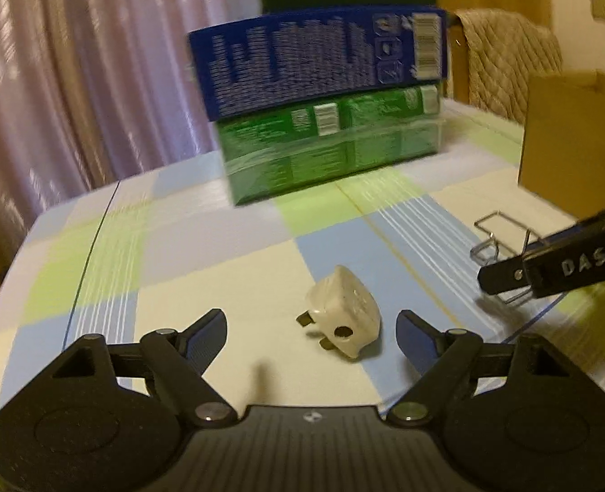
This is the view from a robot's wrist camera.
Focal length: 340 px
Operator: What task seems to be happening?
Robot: Picking up a white plug
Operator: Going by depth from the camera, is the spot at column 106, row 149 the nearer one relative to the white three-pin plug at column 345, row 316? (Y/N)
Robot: N
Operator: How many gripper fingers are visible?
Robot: Two
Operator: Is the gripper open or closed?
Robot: The gripper is open.
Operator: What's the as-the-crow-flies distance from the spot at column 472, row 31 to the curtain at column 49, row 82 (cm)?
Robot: 131.2 centimetres
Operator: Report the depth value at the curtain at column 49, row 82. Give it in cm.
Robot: 86.1 centimetres
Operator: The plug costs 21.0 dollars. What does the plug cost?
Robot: 21.0 dollars
